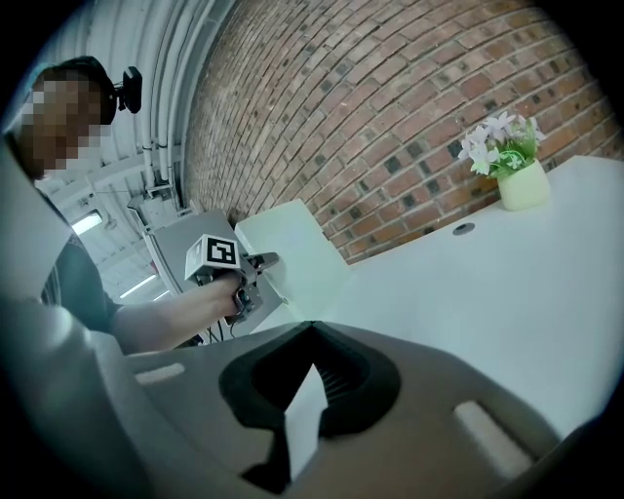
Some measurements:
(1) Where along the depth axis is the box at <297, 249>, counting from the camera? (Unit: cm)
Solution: Around 41.9 cm
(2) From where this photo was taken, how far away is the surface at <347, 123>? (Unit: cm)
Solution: Around 38.2 cm
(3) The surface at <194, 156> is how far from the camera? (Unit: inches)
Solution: Around 41.4 in
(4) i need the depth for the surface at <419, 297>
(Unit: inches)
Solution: Around 8.6 in
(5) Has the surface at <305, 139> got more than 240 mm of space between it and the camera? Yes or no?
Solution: Yes
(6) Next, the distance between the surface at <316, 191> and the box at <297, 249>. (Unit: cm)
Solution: Around 28.0 cm
